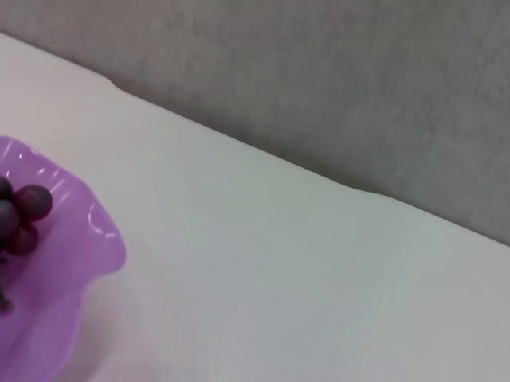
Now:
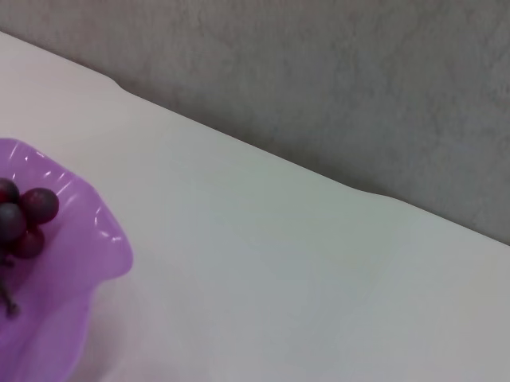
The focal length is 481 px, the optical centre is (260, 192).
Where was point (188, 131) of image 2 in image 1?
[183, 131]
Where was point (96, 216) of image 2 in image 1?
[90, 212]
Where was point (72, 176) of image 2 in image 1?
[66, 173]
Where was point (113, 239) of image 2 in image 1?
[107, 236]
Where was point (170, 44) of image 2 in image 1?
[166, 43]
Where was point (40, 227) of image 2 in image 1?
[33, 223]
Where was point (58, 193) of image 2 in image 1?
[52, 190]
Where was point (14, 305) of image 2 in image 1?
[8, 301]
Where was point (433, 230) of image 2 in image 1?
[426, 229]
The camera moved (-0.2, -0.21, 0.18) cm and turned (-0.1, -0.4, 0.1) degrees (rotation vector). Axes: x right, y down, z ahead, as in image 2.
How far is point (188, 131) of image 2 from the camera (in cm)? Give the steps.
Match in image 1: (183, 131)
Lens distortion: small
With the camera's turn undone = (183, 131) rotated by (0.1, 0.4, -0.1) degrees = (186, 130)
Disparity in x = 186 - 188 = -2 px, too small to triangulate
Depth ~ 55.1 cm
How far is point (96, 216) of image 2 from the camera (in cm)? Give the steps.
Match in image 1: (90, 212)
Lens distortion: small
With the camera's turn undone = (90, 212) rotated by (0.1, 0.4, -0.1) degrees = (94, 211)
Disparity in y = 211 - 216 = -5 px, too small to triangulate
Depth ~ 24.3 cm
